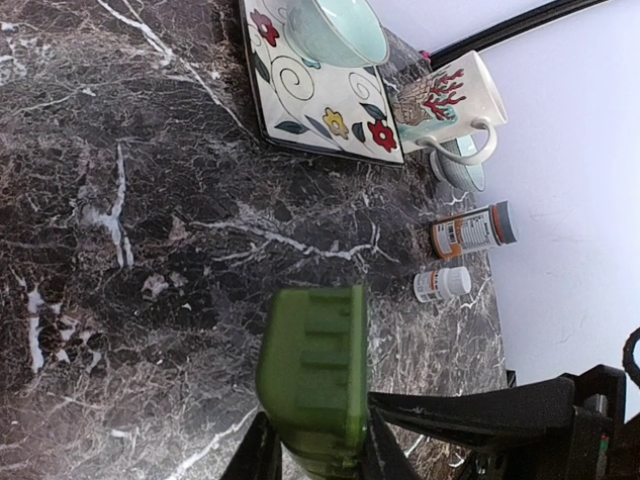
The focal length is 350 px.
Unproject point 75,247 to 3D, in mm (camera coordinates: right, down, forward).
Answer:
(-122, 3, 143)

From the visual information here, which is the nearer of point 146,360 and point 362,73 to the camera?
point 146,360

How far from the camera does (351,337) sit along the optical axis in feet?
0.240

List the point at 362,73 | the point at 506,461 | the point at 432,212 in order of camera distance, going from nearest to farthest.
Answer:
the point at 506,461
the point at 362,73
the point at 432,212

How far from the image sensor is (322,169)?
0.980 ft

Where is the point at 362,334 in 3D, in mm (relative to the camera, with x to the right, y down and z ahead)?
(9, 21, 74)

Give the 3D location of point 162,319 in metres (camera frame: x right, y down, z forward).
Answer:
(-0.085, 0.043, 0.171)

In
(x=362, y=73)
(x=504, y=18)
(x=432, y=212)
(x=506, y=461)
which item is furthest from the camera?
(x=504, y=18)

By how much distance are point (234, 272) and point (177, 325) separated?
52mm

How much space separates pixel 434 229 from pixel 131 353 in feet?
1.212

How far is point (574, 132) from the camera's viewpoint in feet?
1.781

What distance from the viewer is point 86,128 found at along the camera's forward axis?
0.512 feet

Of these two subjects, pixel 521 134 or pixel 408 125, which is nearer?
pixel 408 125

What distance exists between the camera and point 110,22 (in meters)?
0.172

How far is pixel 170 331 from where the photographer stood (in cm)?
17.2

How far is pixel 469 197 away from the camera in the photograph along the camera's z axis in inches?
23.93

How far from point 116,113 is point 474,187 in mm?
437

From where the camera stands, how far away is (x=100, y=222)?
0.512ft

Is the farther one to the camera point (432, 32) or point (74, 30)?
point (432, 32)

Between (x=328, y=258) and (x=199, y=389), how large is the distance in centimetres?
14.5

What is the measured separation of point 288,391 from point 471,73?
1.198ft

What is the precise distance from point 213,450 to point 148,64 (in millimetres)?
247

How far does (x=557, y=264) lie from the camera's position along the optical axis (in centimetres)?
58.8
